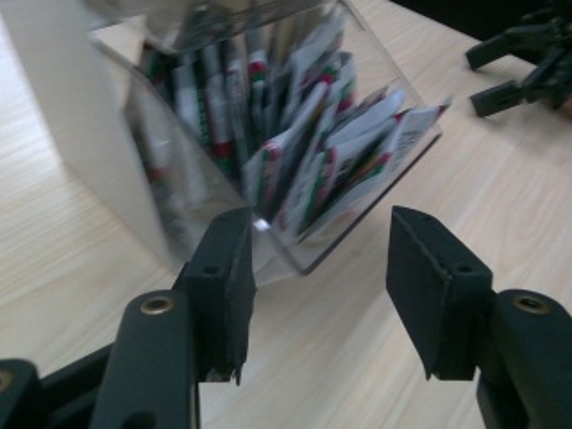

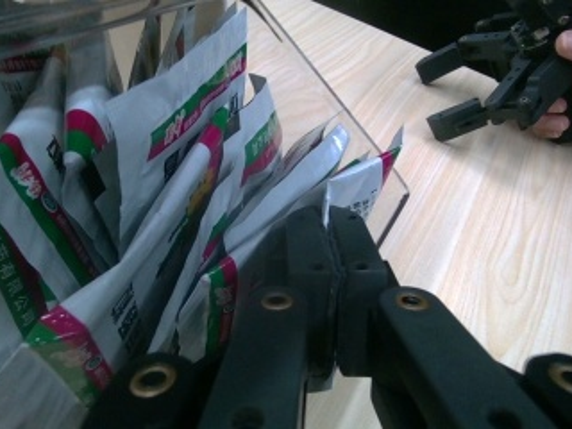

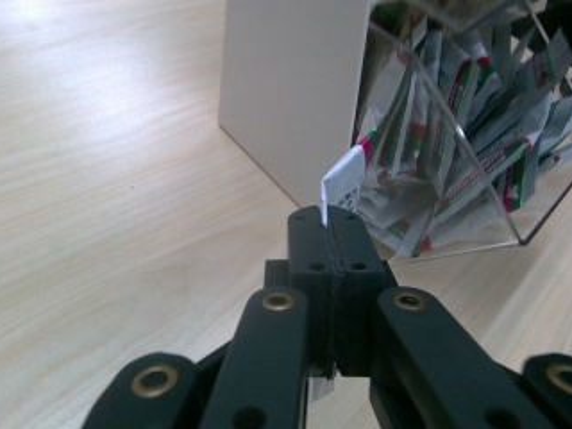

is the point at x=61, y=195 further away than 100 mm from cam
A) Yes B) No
A) Yes
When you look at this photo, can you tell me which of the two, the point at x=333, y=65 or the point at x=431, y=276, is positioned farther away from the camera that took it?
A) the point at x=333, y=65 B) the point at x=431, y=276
B) the point at x=431, y=276
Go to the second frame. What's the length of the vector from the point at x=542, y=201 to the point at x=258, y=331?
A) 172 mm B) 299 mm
B) 299 mm
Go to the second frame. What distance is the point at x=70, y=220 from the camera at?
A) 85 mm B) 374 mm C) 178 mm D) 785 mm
A) 85 mm
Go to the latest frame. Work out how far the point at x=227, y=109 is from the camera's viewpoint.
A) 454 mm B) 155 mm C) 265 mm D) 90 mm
C) 265 mm
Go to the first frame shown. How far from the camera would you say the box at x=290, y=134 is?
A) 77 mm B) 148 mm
B) 148 mm
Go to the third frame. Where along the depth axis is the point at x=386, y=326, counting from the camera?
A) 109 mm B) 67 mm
B) 67 mm
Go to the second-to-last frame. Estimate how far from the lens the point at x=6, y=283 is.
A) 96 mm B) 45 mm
A) 96 mm
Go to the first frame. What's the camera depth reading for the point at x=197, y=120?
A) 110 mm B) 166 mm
B) 166 mm
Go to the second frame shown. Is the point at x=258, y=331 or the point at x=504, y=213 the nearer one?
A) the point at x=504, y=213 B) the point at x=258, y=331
B) the point at x=258, y=331
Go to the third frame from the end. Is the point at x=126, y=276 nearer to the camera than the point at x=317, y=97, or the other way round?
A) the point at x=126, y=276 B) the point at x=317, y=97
B) the point at x=317, y=97
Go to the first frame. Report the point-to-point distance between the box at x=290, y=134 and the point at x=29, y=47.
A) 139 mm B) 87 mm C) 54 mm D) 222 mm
A) 139 mm
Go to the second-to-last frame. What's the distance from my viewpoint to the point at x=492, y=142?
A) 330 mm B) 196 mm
A) 330 mm
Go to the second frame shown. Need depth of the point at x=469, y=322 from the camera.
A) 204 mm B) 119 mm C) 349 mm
A) 204 mm
